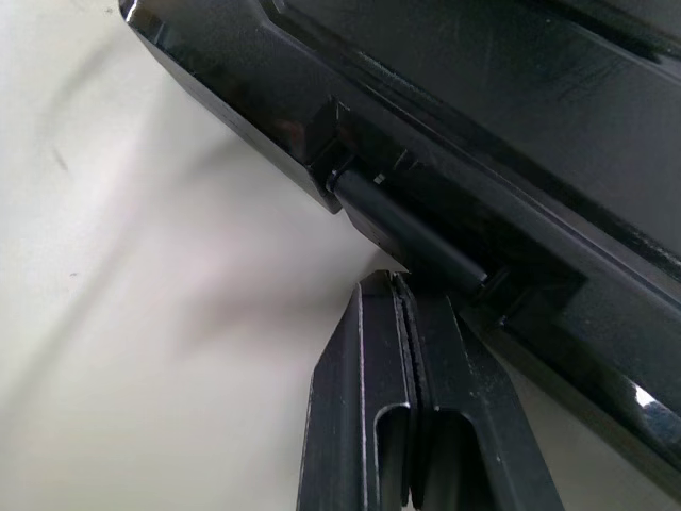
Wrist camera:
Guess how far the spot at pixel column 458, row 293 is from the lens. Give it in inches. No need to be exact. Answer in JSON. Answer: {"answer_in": 3}
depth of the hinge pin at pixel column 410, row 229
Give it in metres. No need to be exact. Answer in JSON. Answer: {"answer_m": 0.07}
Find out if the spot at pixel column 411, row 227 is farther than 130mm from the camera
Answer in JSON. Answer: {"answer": false}
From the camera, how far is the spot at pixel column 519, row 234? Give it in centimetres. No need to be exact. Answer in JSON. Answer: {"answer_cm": 6}
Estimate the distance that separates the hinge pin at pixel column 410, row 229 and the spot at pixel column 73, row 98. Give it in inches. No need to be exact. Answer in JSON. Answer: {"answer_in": 4}
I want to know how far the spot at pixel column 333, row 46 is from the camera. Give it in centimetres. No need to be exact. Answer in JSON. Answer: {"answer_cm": 7}
